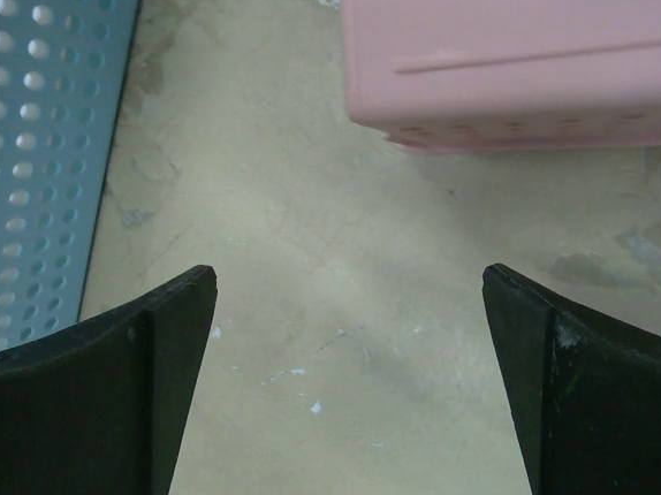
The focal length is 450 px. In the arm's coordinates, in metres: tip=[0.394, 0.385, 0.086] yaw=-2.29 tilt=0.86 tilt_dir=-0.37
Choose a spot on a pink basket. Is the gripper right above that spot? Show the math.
Pink basket: at (484, 45)
Going straight down, the gripper lands at: (402, 244)
Gap right in the picture ≈ 0.044 m
Gap up in the picture ≈ 0.064 m
Picture right, in the arm's axes = (cos(yaw), sin(yaw)) = (cos(-2.29), sin(-2.29)) = (-0.659, -0.752)
Picture up, in the arm's axes = (-sin(yaw), cos(yaw)) = (0.752, -0.659)
Move = gap right × picture right + gap up × picture up = 0.044 × (-0.659, -0.752) + 0.064 × (0.752, -0.659) = (0.019, -0.075) m
Target = tip + move = (0.394, 0.385) + (0.019, -0.075) = (0.413, 0.310) m
Distance to move = √(0.019² + (-0.075)²) = 0.077 m
Lined up (within 0.02 m)? 0.077 ≥ 0.02, so no
